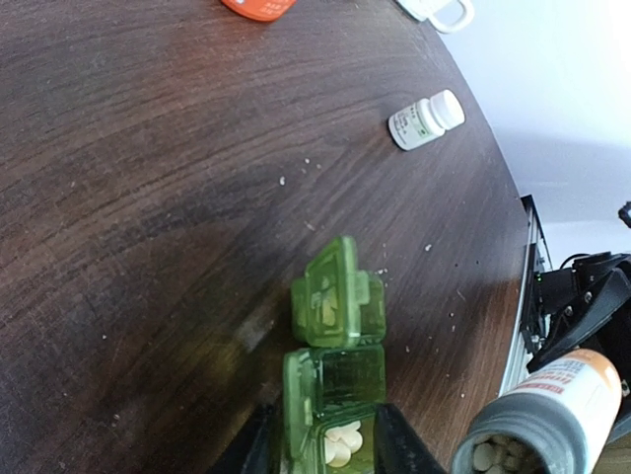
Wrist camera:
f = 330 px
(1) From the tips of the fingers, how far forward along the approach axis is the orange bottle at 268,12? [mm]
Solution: 134 mm
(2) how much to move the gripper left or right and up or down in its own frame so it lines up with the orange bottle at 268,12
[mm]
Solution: Left by 34 mm, then up by 144 mm
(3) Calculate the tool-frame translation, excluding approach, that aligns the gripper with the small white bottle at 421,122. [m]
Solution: Right by 0.064 m, then up by 0.077 m
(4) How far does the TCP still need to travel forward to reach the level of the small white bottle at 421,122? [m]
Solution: 0.164 m
